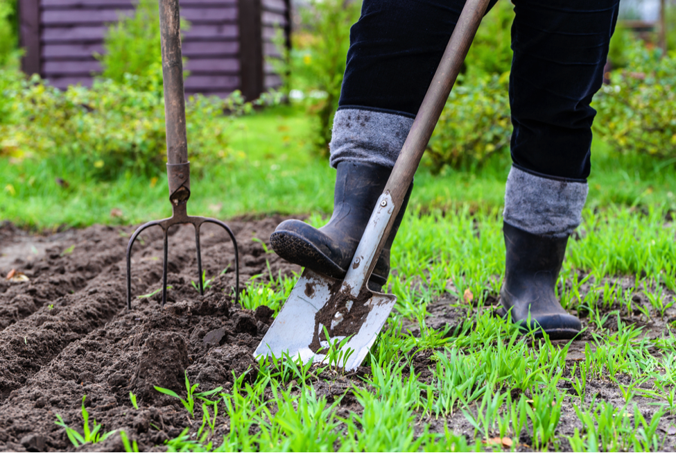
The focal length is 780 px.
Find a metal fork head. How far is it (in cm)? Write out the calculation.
Location: (164, 225)
Edge pixels: (127, 267), (227, 225)
Size in the image = √((227 - 127)² + (267 - 225)²) = 108 px
True size ≈ 20.9 cm
Distance from the camera = focal length · true size / size in the image = 780 · 20.9 / 108 = 150.9 cm
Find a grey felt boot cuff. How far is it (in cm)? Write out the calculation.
Location: (543, 203)
Edge pixels: (505, 195), (582, 211)
Size in the image = √((582 - 505)² + (211 - 195)²) = 79 px
True size ≈ 15.6 cm
Distance from the camera = focal length · true size / size in the image = 780 · 15.6 / 79 = 154.0 cm
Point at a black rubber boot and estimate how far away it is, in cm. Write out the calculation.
Location: (340, 225)
Edge pixels: (303, 266), (390, 168)
Size in the image = √((390 - 303)² + (266 - 168)²) = 131 px
True size ≈ 23.4 cm
Distance from the camera = focal length · true size / size in the image = 780 · 23.4 / 131 = 139.3 cm
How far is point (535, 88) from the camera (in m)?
1.476
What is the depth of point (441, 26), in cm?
139.6
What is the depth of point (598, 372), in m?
1.360
